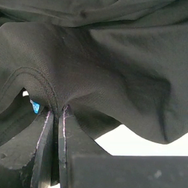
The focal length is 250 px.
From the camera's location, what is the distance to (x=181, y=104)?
0.271 metres

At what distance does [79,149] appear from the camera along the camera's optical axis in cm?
8.5

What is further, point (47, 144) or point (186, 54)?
point (186, 54)

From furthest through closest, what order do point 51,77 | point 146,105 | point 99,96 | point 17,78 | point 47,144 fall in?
1. point 146,105
2. point 99,96
3. point 17,78
4. point 51,77
5. point 47,144

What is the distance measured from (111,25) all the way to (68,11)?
5.1 centimetres

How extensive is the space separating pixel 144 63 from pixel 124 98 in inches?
1.81

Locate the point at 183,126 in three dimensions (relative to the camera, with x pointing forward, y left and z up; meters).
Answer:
(0.269, -0.091, -0.033)

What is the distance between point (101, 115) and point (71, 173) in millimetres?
234

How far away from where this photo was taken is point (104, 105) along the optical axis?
0.246 meters

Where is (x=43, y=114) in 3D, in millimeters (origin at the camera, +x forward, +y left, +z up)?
(125, 25, -10)

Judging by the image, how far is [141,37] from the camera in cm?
28.1

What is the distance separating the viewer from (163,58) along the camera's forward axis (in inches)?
10.95

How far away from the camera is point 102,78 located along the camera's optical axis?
0.826 ft

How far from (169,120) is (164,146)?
0.032m

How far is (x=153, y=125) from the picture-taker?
0.267 m

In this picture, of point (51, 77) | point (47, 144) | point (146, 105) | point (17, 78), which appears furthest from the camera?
point (146, 105)

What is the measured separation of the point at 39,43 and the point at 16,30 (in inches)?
0.93

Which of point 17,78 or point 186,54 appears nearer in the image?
point 17,78

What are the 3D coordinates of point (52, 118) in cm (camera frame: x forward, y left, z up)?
(12.0, 2.0, -1.2)

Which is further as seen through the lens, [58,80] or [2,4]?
[2,4]

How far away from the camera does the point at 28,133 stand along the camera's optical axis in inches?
3.85

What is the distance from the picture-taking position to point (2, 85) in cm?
21.1

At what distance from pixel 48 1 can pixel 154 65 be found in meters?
0.139
